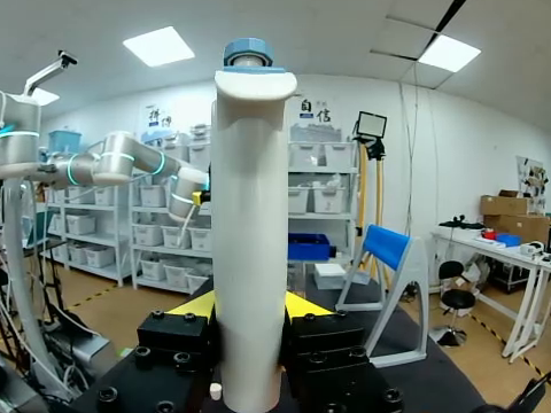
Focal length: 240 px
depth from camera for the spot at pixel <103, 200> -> About 2.33 m
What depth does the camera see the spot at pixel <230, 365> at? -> About 0.08 m
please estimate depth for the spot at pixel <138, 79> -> About 2.53 m
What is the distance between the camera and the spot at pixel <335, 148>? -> About 2.15 m
